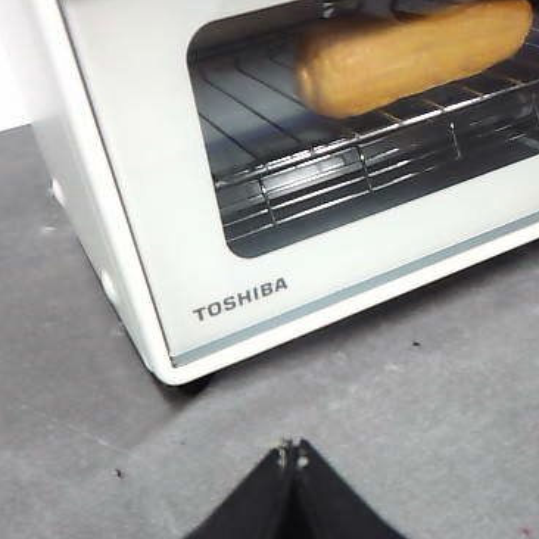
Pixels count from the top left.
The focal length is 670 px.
To bring the tool in line with the oven, nudge it left.
For the fingertips to be even with the oven, the arm must advance 13.2 cm.
